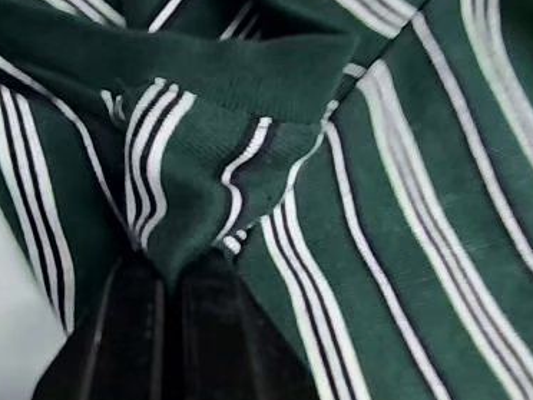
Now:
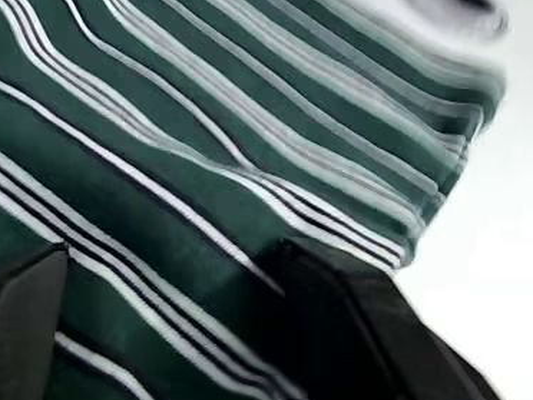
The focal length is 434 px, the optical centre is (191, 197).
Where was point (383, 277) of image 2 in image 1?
on the gripper
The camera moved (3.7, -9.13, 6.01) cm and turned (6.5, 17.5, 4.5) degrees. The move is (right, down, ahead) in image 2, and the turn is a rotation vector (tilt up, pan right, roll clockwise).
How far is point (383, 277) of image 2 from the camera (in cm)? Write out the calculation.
In image 1: it moves with the camera, so can't triangulate
Depth ≈ 7.5 cm
